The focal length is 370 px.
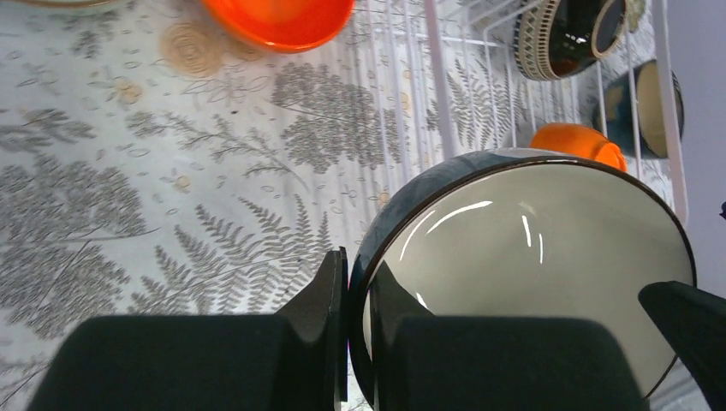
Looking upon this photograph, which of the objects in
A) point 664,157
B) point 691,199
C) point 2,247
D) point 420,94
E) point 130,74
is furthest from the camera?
point 691,199

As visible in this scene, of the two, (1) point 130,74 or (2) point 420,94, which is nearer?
(1) point 130,74

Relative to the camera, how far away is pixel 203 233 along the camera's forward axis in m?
0.257

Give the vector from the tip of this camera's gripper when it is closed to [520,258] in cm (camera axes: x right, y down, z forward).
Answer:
(6.7, 0.2, 0.3)

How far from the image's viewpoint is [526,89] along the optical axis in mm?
429

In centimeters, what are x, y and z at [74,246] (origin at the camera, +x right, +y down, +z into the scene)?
(-17.7, 2.2, 22.2)

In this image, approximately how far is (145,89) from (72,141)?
55 mm

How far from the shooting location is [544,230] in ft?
0.483

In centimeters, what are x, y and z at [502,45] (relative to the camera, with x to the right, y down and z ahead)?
(15.5, -18.4, 41.1)

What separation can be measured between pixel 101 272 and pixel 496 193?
0.237 m

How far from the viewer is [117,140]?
23.4cm

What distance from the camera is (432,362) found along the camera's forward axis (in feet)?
0.104

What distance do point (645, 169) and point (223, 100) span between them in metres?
0.613

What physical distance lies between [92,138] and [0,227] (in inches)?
2.70

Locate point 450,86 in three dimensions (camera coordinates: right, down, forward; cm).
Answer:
(8.7, -12.4, 37.3)

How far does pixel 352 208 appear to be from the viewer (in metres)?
0.315

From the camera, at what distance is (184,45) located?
0.834 feet

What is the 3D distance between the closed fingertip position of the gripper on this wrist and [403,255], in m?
0.018

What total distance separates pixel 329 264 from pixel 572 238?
0.315 feet

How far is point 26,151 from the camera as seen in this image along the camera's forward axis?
0.213 metres

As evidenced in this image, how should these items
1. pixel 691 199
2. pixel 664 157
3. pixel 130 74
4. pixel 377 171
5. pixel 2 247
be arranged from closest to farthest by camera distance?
1. pixel 2 247
2. pixel 130 74
3. pixel 377 171
4. pixel 664 157
5. pixel 691 199

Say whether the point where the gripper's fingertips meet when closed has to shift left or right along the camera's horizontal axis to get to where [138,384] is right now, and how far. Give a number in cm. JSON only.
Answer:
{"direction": "left", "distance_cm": 1.7}

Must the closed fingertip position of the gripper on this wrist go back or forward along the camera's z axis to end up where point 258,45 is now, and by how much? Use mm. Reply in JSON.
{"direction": "forward", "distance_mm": 80}

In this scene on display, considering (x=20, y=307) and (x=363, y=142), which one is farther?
(x=363, y=142)

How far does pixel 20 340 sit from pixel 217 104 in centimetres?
18.4

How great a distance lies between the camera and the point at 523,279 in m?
0.154

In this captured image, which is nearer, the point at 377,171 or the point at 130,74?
the point at 130,74
